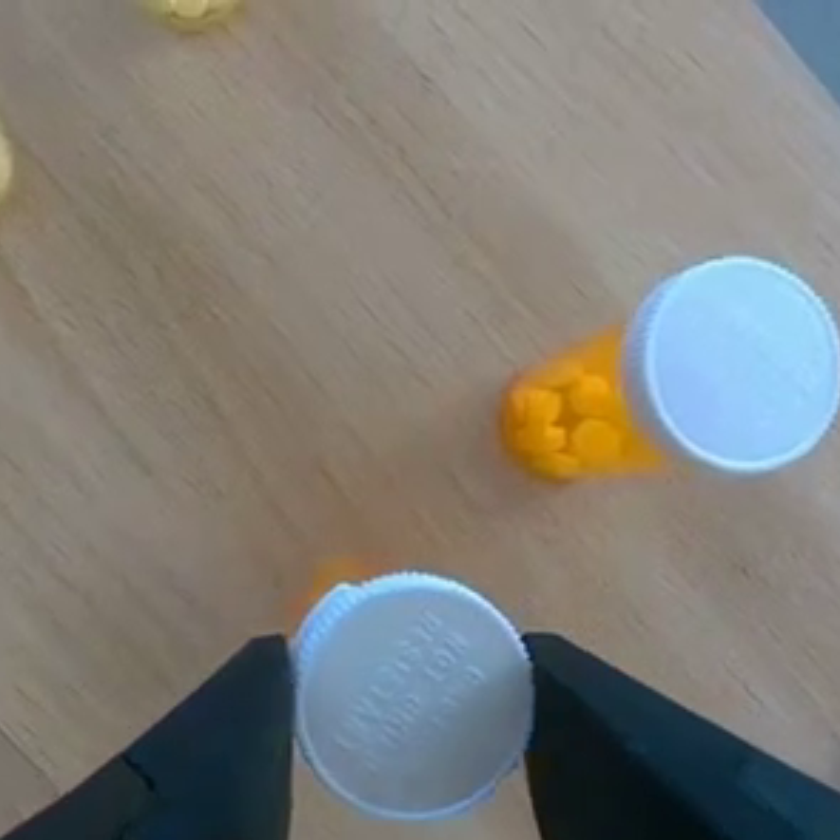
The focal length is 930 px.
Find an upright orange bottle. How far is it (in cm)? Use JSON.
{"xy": [411, 699], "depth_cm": 10.0}
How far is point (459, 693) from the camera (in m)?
0.100
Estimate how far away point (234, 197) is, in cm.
16.5
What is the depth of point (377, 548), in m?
0.168
